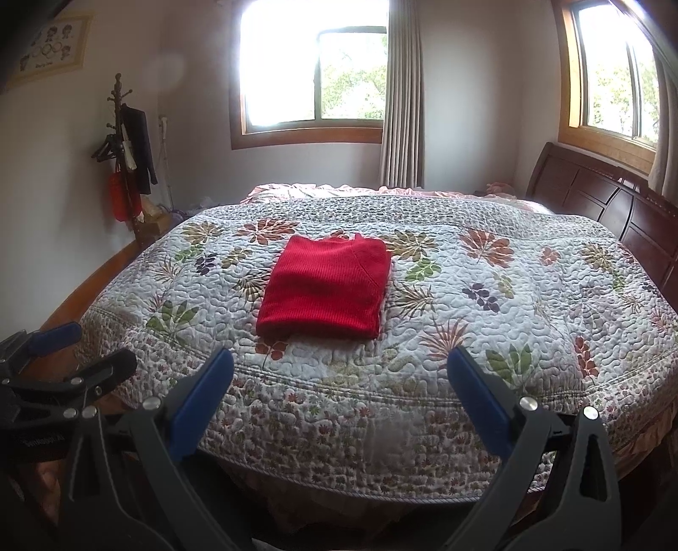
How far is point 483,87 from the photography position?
146.4 centimetres

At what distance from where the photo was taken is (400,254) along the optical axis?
620 mm

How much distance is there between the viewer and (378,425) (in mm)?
340

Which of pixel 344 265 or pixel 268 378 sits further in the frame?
pixel 344 265

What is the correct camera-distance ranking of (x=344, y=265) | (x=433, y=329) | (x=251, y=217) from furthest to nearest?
(x=251, y=217) → (x=344, y=265) → (x=433, y=329)

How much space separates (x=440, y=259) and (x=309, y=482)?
1.789 feet

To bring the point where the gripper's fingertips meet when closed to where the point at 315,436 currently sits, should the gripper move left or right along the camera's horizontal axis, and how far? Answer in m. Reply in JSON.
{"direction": "left", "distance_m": 0.039}

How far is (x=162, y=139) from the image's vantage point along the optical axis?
78.23 inches

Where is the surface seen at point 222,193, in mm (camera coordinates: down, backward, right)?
(-881, -2426, -1250)

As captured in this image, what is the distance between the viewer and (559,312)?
1.450ft

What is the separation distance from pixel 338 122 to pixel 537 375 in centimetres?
227.4

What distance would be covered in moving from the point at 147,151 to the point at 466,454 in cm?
249.0

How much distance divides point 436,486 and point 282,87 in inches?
105.59

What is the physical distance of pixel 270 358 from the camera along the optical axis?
421 mm

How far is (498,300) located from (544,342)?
0.140 meters

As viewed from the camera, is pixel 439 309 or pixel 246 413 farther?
pixel 439 309

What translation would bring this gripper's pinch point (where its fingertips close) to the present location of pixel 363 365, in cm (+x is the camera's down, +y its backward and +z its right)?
(10.6, -27.7, 3.6)

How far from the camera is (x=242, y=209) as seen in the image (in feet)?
2.781

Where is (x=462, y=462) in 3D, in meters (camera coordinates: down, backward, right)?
(0.288, -0.297, 0.189)

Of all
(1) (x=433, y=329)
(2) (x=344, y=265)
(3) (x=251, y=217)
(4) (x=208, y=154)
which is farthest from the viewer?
(4) (x=208, y=154)

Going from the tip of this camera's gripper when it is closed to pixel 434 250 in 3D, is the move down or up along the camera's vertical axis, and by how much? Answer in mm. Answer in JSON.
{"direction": "up", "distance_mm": 106}

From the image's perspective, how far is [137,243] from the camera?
206.3 centimetres

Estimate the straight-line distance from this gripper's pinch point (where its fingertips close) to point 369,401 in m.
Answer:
0.281

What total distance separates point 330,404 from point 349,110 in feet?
7.569

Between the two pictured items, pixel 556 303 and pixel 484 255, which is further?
pixel 484 255

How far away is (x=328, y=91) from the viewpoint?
6.116ft

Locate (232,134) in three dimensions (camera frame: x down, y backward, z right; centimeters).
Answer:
(-137.9, -206.0, -104.1)
